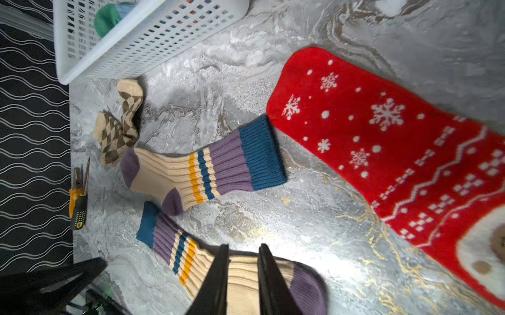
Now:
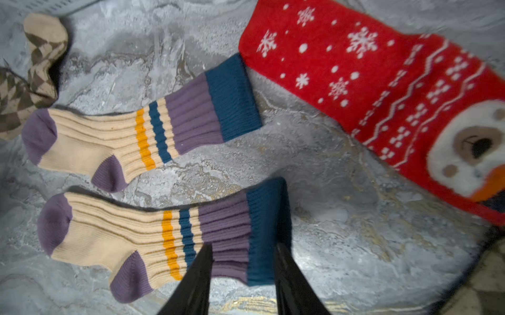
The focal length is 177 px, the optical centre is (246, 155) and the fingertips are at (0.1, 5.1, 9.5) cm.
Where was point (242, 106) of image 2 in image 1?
[268, 165]
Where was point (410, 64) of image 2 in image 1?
[440, 145]
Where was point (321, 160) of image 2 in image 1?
[341, 221]
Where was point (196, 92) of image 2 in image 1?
[232, 146]
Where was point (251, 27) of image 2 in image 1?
[277, 92]
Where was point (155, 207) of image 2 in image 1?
[204, 231]
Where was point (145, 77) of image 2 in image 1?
[194, 127]
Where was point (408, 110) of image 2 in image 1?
[431, 198]
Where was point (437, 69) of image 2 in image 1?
[468, 161]
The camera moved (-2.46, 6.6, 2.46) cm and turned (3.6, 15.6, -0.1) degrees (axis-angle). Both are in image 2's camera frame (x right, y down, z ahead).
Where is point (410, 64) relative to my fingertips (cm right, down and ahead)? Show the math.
Match in image 1: (440, 145)
Lens distortion: small
With the camera's turn undone = (440, 145) rotated by (-3.6, -15.6, 0.1) degrees = (357, 157)
Disparity in y = 157 - 64 = 93 px
Pixels from centre = 157 - 155 = 2 px
Depth = (focal length · move down - pixels from centre · move ahead) / disparity = (177 · 6.6 - 2 · 2.46) / 93 = (1168.2 - 4.92) / 93 = 1163.28 / 93 = 12.5 cm
Right of the camera ≈ 11.7 cm
Down from the camera ≈ -6.0 cm
From the fingertips = (right, down, depth) - fingertips = (11.7, -6.0, 12.5) - (0.1, 5.1, 9.5) = (11.6, -11.1, 3.0) cm
Between the fingers? no
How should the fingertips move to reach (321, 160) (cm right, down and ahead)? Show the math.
Match in image 1: (341, 221)
Lens distortion: small
With the camera's turn undone = (341, 221) rotated by (-3.6, -15.6, 0.1) degrees = (287, 227)
Disparity in y = 227 - 160 = 67 px
Pixels from centre = 227 - 155 = 72 px
Depth = (focal length · move down - pixels from centre · move ahead) / disparity = (177 · 6.6 - 72 · 2.46) / 67 = (1168.2 - 177.12) / 67 = 991.08 / 67 = 14.8 cm
Right of the camera = (x - centre x) · depth / focal length = (321 - 246) · 14.8 / 177 = 6.3 cm
Down from the camera = (y - centre y) · depth / focal length = (160 - 155) · 14.8 / 177 = 0.4 cm
From the fingertips = (right, down, depth) - fingertips = (6.3, 0.4, 14.8) - (0.1, 5.1, 9.5) = (6.2, -4.7, 5.3) cm
Between the fingers? no
